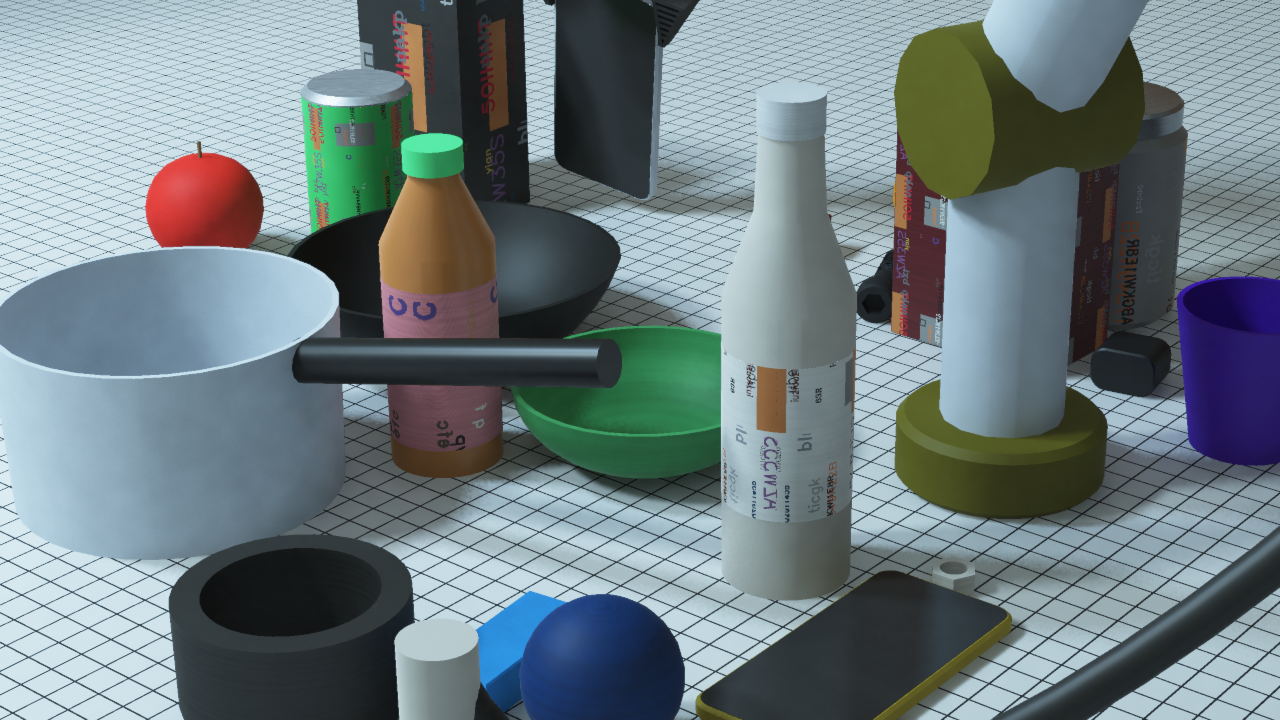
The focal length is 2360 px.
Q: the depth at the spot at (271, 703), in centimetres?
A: About 95.0 cm
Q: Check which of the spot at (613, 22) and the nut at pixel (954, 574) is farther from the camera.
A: The spot at (613, 22)
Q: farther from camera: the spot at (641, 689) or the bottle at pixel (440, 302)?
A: The bottle at pixel (440, 302)
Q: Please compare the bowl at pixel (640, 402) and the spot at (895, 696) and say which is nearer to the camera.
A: The spot at (895, 696)
